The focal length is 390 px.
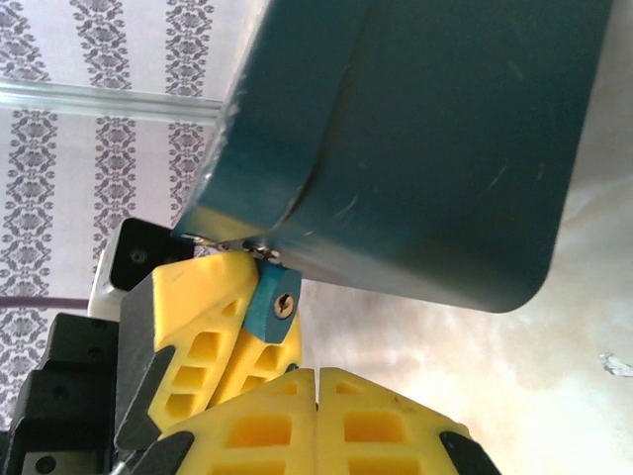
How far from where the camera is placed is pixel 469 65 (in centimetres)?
8.1

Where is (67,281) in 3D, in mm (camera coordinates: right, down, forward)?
(-423, 68, 655)

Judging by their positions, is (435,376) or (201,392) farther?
(435,376)

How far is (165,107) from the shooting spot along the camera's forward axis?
79.2 cm

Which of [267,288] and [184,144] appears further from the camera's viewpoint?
[184,144]

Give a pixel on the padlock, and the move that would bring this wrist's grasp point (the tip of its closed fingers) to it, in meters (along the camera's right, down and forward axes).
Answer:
(274, 303), offset (-0.014, -0.016, 0.030)

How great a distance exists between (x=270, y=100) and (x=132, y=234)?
15.9 centimetres

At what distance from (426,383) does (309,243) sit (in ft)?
0.461

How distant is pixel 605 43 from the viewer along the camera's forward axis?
0.112 meters

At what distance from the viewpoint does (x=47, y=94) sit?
0.713m

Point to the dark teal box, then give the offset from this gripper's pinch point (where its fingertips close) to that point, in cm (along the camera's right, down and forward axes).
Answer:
[425, 139], offset (2.1, -5.6, -1.7)

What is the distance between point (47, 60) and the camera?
0.662m

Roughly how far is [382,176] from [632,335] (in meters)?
0.091

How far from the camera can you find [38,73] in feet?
2.250

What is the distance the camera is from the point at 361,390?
0.078m

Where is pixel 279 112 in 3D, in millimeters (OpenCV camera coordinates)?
(-6, -22, 65)

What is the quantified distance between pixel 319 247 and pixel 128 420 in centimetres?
8.7

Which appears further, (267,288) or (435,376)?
(435,376)

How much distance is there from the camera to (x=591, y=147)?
0.116 m
